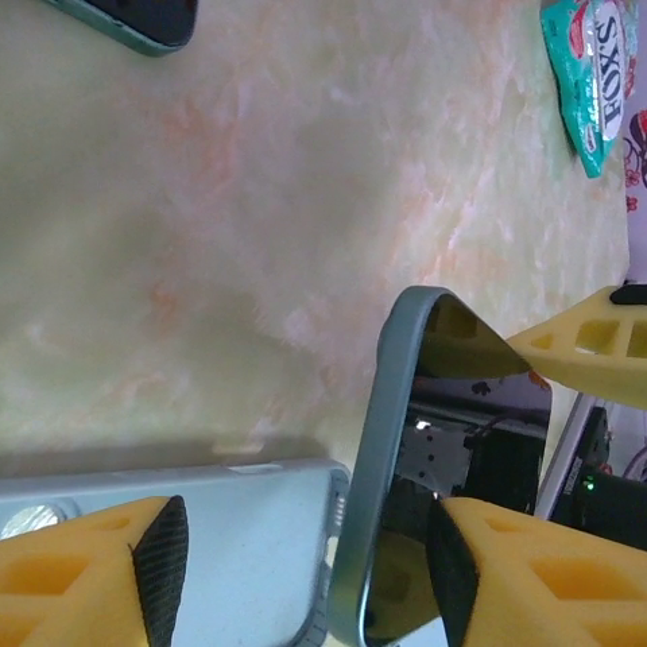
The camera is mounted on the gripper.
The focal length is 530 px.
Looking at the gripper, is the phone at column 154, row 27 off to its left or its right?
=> left
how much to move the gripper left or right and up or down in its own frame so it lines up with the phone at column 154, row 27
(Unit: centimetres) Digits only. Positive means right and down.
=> -3.9, -7.3
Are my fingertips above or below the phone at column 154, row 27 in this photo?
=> below
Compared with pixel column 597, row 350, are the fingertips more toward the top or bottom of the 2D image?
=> bottom
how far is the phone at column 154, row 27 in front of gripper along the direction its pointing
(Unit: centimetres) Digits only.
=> 8.0
